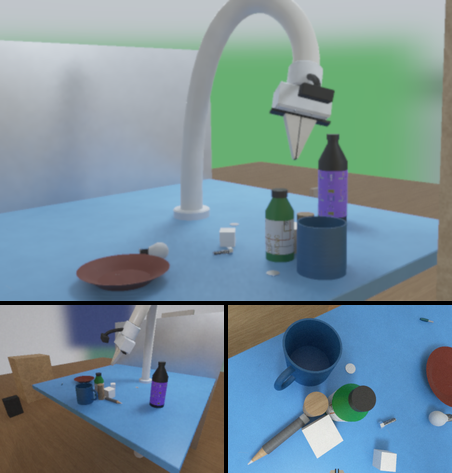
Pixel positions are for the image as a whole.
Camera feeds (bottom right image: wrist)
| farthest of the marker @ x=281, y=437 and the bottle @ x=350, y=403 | the marker |
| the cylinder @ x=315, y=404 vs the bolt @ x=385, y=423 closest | the cylinder |
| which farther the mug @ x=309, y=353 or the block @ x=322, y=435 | the mug |
